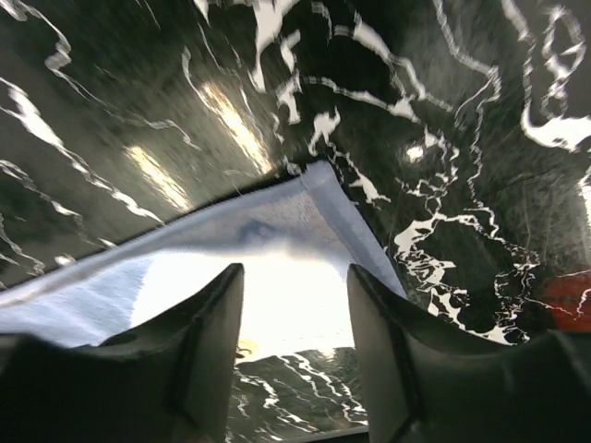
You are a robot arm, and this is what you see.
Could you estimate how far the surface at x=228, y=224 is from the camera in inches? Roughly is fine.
8
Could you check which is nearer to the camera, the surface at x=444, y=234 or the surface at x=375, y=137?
surface at x=375, y=137
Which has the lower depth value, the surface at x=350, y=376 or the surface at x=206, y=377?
surface at x=206, y=377
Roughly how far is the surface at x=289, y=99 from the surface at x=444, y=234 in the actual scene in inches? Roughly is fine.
4
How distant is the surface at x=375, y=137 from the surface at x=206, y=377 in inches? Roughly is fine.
5
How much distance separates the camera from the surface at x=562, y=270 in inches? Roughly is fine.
8
